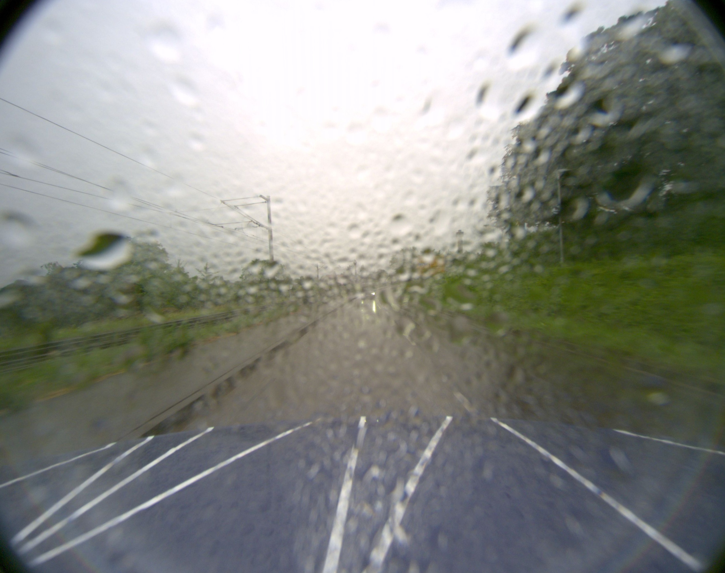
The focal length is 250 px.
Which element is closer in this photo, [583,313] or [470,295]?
[583,313]

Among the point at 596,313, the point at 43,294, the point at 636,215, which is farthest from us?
the point at 43,294

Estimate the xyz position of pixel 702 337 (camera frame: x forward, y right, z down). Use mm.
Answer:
(4236, 5639, 801)

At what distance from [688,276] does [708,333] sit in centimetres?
269

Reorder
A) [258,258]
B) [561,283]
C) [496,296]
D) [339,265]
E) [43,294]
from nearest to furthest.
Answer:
[561,283], [496,296], [43,294], [339,265], [258,258]

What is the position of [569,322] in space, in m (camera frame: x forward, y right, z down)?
(7.39, 5.97, 0.97)

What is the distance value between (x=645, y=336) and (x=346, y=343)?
6.65m

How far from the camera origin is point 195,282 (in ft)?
118

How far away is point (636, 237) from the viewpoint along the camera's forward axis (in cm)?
1174

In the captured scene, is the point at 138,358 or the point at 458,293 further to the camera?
the point at 458,293

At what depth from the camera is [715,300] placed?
5125 mm

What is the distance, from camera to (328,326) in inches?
418

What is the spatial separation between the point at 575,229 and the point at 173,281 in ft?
134

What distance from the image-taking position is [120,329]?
14.1 m

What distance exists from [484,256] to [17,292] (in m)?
54.4

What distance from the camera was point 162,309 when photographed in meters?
29.6

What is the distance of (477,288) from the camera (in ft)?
51.7

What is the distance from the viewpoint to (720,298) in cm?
515

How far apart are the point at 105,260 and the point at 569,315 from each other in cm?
7043

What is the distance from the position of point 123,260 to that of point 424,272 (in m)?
57.6

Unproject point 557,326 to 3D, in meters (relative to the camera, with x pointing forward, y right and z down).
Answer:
(7.41, 5.62, 1.07)

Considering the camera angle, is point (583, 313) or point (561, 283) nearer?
point (583, 313)

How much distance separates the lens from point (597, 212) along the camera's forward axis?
1672 centimetres
